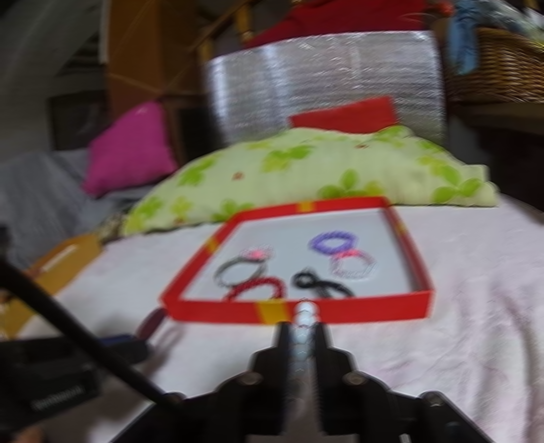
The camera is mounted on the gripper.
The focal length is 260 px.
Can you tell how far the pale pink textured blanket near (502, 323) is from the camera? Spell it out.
fourteen centimetres
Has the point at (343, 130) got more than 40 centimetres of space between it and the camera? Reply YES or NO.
YES
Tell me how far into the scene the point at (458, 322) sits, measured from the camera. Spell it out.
seventeen centimetres
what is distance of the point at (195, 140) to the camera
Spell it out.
one hundred twelve centimetres
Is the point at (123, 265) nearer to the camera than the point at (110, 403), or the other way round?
the point at (110, 403)
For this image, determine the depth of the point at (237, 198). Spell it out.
fifty-two centimetres
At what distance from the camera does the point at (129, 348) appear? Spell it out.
fifteen centimetres
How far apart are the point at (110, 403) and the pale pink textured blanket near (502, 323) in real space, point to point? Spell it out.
thirty-seven centimetres
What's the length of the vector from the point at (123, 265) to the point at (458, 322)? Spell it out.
fifty-four centimetres
